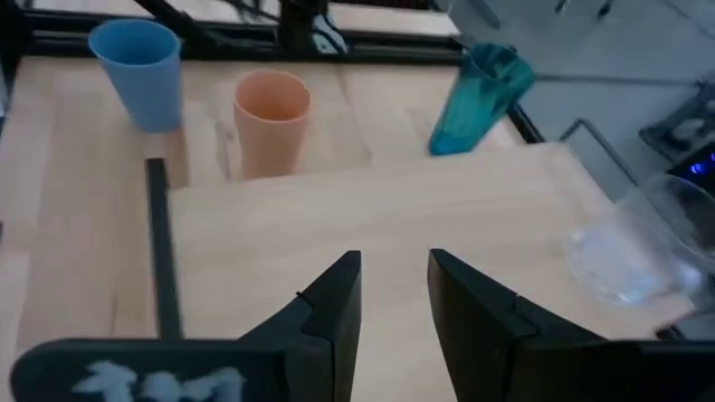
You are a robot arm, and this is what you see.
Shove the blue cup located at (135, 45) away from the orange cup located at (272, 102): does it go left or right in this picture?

left

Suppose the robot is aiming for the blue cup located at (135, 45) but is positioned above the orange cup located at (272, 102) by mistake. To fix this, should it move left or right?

left

